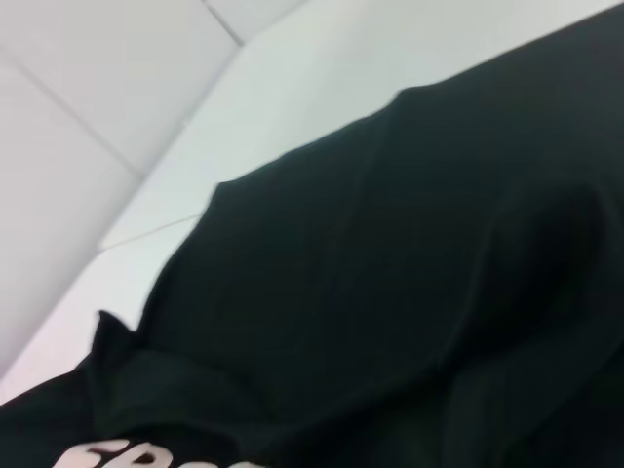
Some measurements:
the spot at pixel (328, 89) range from camera (inches) ... 28.4
distance the spot at pixel (348, 33) to the spot at pixel (157, 51) (inches) ... 18.5
the spot at pixel (467, 60) vs the spot at pixel (348, 33) nearer ... spot at pixel (467, 60)
the spot at pixel (93, 265) or the spot at pixel (155, 98) in front ... spot at pixel (93, 265)
camera range to the spot at pixel (565, 20) (inches) ... 18.4
